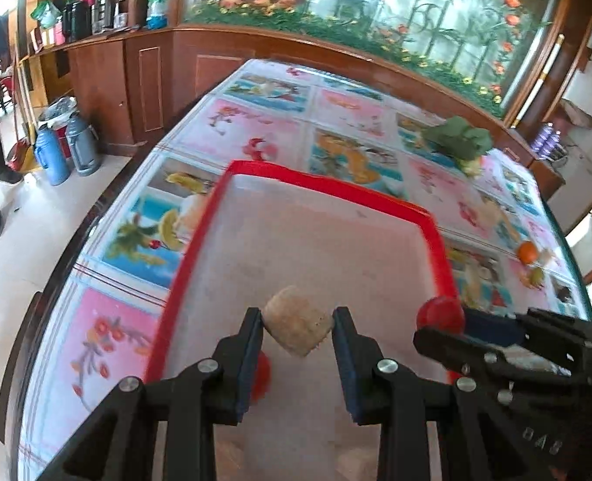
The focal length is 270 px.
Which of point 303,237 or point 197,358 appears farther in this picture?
point 303,237

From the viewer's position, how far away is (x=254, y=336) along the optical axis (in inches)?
3.88

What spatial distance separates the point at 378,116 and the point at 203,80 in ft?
3.423

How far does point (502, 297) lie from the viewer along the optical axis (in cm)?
23.9

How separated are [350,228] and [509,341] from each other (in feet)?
0.537

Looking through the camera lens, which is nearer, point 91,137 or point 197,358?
point 197,358

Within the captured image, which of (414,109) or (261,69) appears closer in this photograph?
(261,69)

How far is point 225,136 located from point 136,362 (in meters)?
0.246

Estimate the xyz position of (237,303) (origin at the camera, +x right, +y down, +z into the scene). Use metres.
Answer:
(-0.039, 0.042, 0.173)

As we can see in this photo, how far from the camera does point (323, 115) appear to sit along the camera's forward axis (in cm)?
37.6

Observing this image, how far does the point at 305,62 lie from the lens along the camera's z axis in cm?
99.2

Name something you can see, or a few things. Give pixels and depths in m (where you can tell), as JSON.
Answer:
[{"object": "red-rimmed tray", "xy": [330, 189], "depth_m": 0.236}, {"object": "orange", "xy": [528, 252]}, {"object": "beige chunk", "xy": [296, 321], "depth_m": 0.109}, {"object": "tablecloth", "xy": [256, 129], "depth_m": 0.307}]

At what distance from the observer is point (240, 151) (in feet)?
0.901

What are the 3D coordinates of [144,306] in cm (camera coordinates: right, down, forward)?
(-10.1, 4.3, 15.5)

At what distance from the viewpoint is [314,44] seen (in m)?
0.920

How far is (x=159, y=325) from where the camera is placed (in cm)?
12.6

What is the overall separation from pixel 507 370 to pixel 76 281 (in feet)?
0.836

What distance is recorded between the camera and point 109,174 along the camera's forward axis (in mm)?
1155
